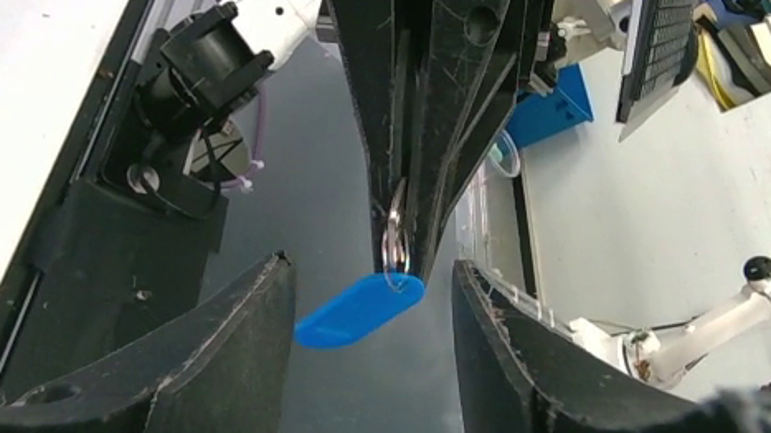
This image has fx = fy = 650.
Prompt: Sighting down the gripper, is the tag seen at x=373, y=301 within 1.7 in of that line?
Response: Yes.

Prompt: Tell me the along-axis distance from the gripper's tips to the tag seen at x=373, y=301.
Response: 0.8 cm forward.

